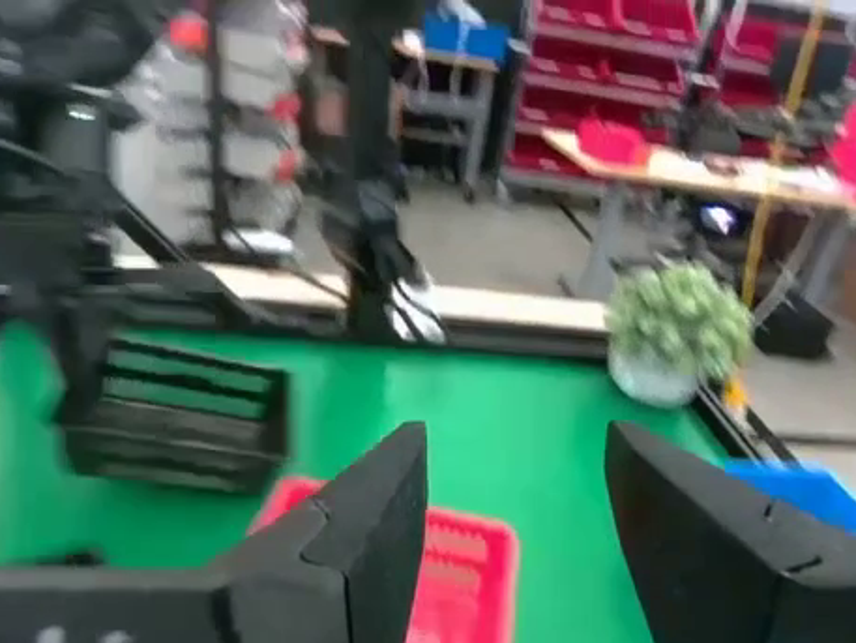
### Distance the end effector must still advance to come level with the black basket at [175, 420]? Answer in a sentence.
In the gripper's forward direction, the gap from the tips to the black basket at [175, 420] measures 300 mm.

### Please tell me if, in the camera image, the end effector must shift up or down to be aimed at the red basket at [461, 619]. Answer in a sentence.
In the wrist camera frame, the gripper points at the red basket at [461, 619] by going down.

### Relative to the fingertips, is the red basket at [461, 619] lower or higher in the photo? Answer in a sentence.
The red basket at [461, 619] is lower in the photo.

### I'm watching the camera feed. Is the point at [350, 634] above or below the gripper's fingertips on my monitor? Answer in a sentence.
The point at [350, 634] appears below the gripper's fingertips in the image.

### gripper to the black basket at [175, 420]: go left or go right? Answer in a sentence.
To bring the tool in line with the black basket at [175, 420], nudge it left.

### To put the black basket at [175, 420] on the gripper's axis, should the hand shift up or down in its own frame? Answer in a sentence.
In gripper coordinates, the vertical direction toward the black basket at [175, 420] is down.

